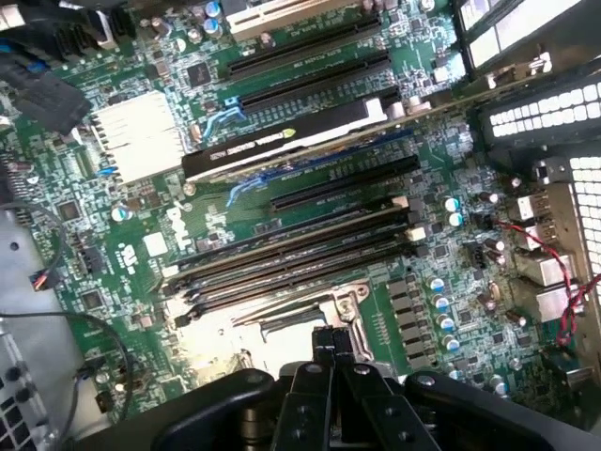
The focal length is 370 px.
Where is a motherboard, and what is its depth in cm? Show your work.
Location: (222, 241)
Edge pixels: (56, 212), (547, 212)
Span in the image = 547 - 56 = 491 px
True span: about 29.8 cm
Distance = focal length * true span / span in the image = 370 * 29.8 / 491 = 22.5 cm
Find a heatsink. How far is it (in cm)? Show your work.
Location: (136, 132)
Edge pixels: (125, 101), (152, 174)
Span in the image = sqrt((152 - 125)^2 + (174 - 101)^2) = 78 px
True span: about 4.5 cm
Distance = focal length * true span / span in the image = 370 * 4.5 / 78 = 21.3 cm
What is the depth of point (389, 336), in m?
0.240
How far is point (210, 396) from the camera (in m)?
0.092
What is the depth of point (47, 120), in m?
0.166
